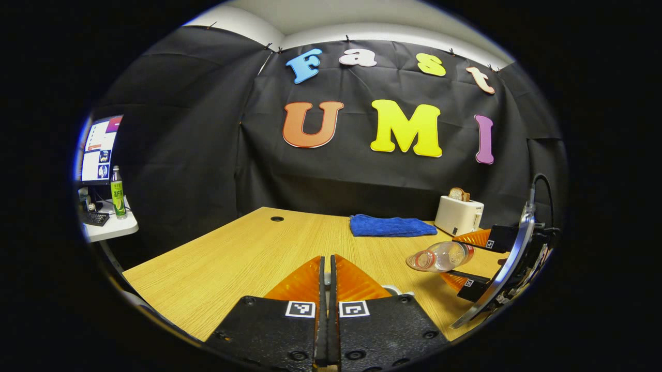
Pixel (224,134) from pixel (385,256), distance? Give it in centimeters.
90.1 centimeters.
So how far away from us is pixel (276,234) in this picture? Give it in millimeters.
459 millimeters.
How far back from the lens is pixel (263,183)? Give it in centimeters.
79.8 centimeters.
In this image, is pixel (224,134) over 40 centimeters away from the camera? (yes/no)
Yes.
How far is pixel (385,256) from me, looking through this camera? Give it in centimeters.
37.8 centimeters.
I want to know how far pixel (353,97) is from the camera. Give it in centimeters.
71.7 centimeters.
